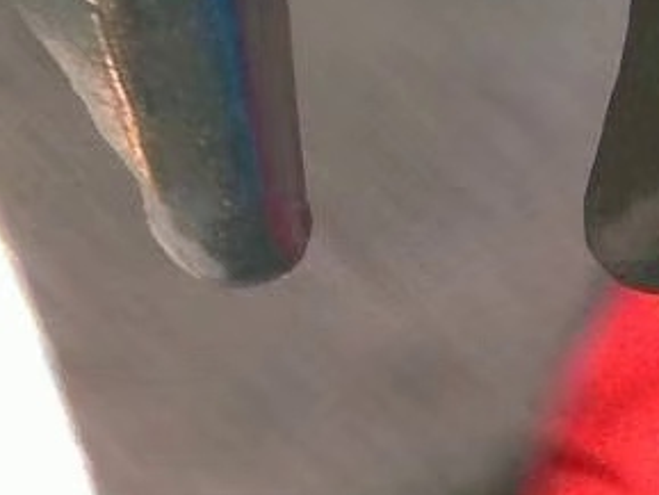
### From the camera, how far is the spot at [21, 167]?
0.303 m

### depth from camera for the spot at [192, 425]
0.382 m

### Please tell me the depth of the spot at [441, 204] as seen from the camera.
0.312 m

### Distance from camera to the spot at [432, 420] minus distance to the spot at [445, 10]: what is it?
0.132 m

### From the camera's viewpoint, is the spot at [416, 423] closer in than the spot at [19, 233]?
no

